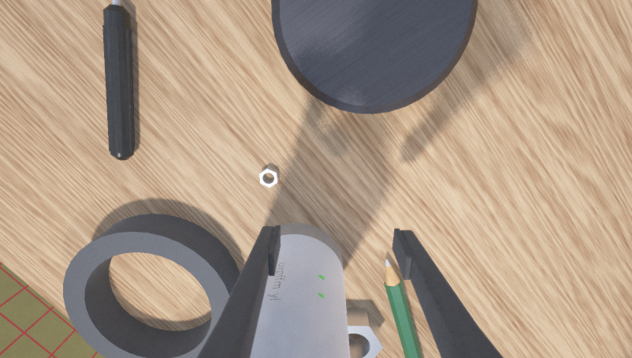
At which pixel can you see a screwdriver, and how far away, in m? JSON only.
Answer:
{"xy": [119, 78], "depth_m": 0.173}

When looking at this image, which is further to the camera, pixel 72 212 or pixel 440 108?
pixel 72 212

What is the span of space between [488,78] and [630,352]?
212 millimetres

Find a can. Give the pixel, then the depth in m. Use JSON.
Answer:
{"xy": [372, 42], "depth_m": 0.143}

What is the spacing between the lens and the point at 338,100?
15.1 cm

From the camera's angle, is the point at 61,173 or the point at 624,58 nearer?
the point at 624,58

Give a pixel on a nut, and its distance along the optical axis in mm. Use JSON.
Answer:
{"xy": [265, 180], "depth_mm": 198}

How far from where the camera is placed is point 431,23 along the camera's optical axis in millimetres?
140

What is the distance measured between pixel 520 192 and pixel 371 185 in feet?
0.279

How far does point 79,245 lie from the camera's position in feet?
0.718

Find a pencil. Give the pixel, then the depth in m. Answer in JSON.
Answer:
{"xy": [403, 318], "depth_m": 0.216}

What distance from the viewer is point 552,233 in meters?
0.206

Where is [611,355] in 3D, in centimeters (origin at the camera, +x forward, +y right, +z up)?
(23.3, 19.7, -11.8)

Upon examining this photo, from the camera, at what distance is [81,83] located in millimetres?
187

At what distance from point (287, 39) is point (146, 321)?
0.687ft

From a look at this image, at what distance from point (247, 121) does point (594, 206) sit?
0.204m

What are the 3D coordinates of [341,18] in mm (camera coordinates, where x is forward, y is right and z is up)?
(141, 10, 65)

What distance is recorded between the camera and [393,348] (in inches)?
9.32

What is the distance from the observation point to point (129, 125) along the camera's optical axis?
0.605 ft

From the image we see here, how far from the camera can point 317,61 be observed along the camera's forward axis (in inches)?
5.76

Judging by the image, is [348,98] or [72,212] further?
[72,212]
